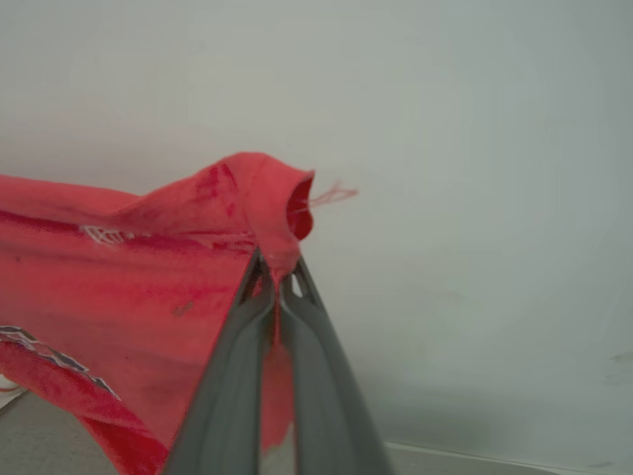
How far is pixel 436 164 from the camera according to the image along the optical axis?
259 millimetres

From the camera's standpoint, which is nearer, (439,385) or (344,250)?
(344,250)

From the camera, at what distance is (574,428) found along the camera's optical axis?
17.91 inches

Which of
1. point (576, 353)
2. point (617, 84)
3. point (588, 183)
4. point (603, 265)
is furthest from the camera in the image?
point (576, 353)

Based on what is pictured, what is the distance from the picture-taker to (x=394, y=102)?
9.26 inches

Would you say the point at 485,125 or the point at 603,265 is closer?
the point at 485,125

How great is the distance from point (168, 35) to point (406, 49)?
157 millimetres

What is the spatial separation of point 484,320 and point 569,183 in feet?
0.489

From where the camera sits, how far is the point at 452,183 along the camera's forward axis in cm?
26.8

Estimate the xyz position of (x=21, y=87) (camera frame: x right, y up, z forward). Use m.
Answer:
(-0.228, 0.118, 0.222)

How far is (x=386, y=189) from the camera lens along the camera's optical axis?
27.1 cm

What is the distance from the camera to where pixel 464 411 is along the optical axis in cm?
43.5

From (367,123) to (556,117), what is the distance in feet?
0.417

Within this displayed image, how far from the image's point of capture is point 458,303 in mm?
336

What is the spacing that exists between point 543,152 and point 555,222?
2.56 inches

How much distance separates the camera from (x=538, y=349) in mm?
370

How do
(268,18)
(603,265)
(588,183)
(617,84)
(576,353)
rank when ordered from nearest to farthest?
(268,18), (617,84), (588,183), (603,265), (576,353)

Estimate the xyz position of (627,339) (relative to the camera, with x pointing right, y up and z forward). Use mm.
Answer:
(312, -103, 359)

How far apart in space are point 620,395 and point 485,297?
0.818ft

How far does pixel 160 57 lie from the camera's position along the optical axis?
215 mm

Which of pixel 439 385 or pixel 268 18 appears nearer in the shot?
pixel 268 18

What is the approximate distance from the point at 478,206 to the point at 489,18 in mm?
130

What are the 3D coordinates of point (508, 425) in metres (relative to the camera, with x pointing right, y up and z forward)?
(0.247, -0.243, 0.452)
